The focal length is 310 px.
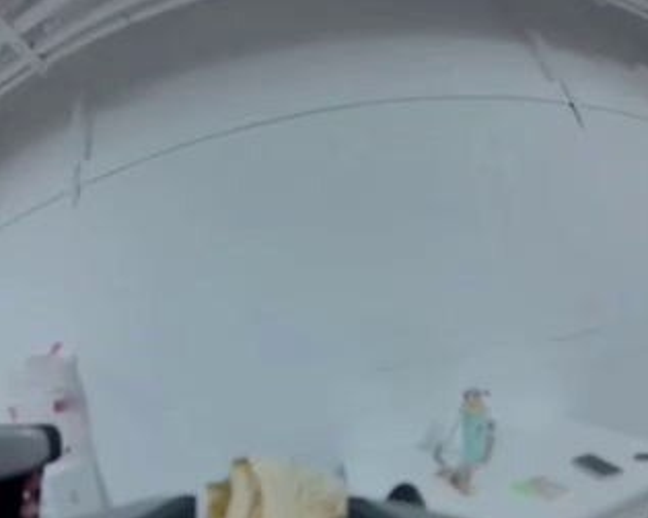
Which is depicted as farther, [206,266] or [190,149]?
[190,149]

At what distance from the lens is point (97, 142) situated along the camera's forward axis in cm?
144.8

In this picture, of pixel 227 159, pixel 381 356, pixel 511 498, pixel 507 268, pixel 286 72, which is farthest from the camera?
pixel 286 72

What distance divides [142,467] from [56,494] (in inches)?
14.71

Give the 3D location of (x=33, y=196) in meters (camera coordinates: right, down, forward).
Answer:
(-1.602, -0.477, 1.364)

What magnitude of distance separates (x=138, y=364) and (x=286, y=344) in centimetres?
63.8

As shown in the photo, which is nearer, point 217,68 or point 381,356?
point 381,356

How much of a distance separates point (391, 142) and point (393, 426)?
113.2cm

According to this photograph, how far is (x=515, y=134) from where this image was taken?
1380mm

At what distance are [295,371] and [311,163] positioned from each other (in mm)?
841

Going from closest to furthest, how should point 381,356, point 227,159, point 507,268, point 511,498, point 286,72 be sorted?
point 511,498, point 381,356, point 507,268, point 227,159, point 286,72

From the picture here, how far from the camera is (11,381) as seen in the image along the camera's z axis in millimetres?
802

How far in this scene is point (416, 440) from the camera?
3.250ft

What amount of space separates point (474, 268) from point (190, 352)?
1151 millimetres

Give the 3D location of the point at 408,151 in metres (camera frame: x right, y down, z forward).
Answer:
(0.352, -0.456, 1.339)

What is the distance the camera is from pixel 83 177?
4.489 feet

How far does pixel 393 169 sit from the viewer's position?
1.311m

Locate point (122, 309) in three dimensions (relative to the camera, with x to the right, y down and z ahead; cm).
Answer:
(-86.1, 17.8, 115.0)

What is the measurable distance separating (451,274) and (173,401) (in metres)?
1.194

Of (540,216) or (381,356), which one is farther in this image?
(540,216)

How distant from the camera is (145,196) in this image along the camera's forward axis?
130.9 centimetres

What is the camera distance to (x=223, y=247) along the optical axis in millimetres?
1220

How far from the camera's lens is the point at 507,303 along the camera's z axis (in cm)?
114.6
